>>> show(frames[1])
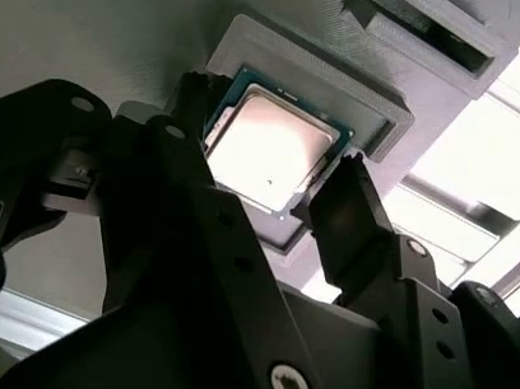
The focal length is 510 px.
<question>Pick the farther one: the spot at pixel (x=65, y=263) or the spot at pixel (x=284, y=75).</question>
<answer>The spot at pixel (x=65, y=263) is further.</answer>
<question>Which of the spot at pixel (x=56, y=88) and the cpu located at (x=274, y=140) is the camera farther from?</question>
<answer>My answer is the cpu located at (x=274, y=140).</answer>
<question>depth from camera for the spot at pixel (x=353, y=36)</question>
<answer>The spot at pixel (x=353, y=36) sits about 14.0 centimeters away.</answer>
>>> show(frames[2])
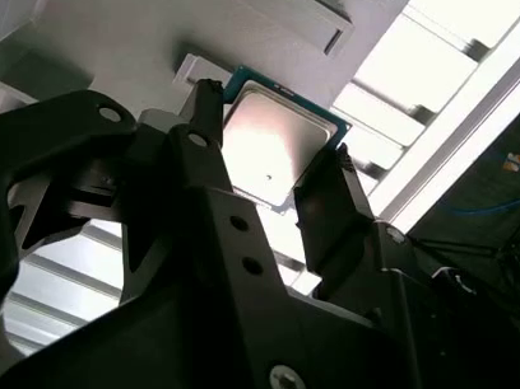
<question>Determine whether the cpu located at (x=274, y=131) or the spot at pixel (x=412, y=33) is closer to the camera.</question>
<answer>The cpu located at (x=274, y=131) is nearer.</answer>
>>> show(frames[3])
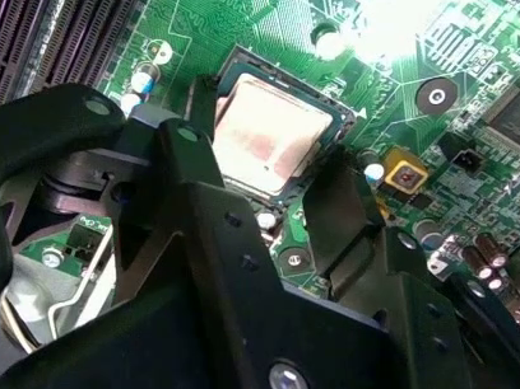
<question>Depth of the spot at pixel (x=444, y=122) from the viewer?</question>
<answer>The depth is 15.7 centimeters.</answer>
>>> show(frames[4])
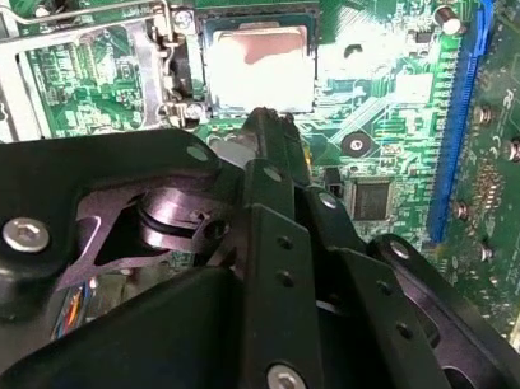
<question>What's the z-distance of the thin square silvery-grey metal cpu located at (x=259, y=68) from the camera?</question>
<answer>Close to 18.0 centimeters.</answer>
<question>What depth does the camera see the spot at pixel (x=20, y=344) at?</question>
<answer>Depth: 6.8 centimeters.</answer>
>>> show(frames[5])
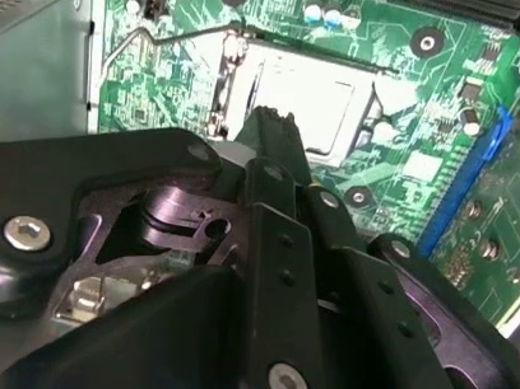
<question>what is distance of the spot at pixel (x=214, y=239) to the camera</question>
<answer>I'd say 11.9 centimeters.</answer>
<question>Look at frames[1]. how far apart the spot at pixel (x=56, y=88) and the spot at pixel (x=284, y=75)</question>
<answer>About 6.0 centimeters, straight-line.</answer>
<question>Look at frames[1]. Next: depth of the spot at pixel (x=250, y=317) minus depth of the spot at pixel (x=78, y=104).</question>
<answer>Looks like -3.4 centimeters.</answer>
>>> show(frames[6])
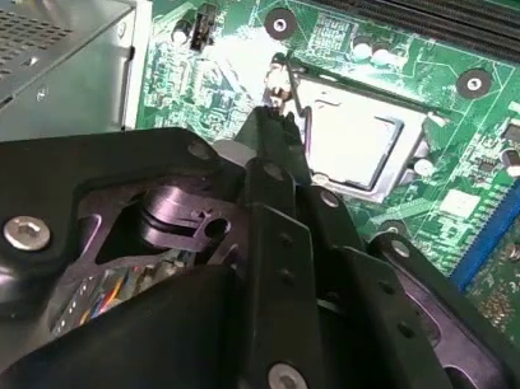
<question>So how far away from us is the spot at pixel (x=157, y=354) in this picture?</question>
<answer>Maybe 6.8 centimeters.</answer>
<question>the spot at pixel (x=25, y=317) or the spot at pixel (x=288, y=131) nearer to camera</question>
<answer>Should be the spot at pixel (x=25, y=317).</answer>
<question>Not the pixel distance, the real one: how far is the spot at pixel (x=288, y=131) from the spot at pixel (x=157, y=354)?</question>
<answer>Roughly 10.1 centimeters.</answer>
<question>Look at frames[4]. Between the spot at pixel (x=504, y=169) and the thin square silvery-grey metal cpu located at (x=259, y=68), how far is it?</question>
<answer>Somewhere around 8.7 centimeters.</answer>
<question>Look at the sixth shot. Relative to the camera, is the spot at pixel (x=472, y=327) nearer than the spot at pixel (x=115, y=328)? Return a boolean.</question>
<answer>false</answer>
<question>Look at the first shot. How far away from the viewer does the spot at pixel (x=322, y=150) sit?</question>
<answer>It's roughly 14.6 centimeters from the lens.</answer>
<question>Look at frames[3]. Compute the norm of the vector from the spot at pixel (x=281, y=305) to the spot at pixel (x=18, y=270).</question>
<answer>Somewhere around 15.9 centimeters.</answer>
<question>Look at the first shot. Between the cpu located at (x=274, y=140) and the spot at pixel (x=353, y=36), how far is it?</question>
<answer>About 3.6 centimeters.</answer>
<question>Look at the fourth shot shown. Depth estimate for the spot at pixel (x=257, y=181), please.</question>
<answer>Maybe 11.5 centimeters.</answer>
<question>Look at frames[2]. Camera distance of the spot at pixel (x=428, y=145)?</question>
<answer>That's 27.6 centimeters.</answer>
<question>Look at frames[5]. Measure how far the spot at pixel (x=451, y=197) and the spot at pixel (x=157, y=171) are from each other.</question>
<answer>That's roughly 15.7 centimeters.</answer>
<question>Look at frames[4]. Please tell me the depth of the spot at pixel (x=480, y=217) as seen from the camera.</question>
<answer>It's roughly 18.2 centimeters from the lens.</answer>
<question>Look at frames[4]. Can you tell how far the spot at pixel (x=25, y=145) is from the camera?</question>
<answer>It's 8.6 centimeters away.</answer>
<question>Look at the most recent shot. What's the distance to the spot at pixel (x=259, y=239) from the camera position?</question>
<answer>About 9.0 centimeters from the camera.</answer>
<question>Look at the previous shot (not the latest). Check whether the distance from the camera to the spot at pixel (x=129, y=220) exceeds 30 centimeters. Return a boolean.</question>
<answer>false</answer>
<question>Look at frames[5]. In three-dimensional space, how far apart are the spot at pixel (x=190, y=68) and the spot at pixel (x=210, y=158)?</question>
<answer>Roughly 10.1 centimeters in a straight line.</answer>
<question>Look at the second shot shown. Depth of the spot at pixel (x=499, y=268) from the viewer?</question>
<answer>Looks like 128.1 centimeters.</answer>
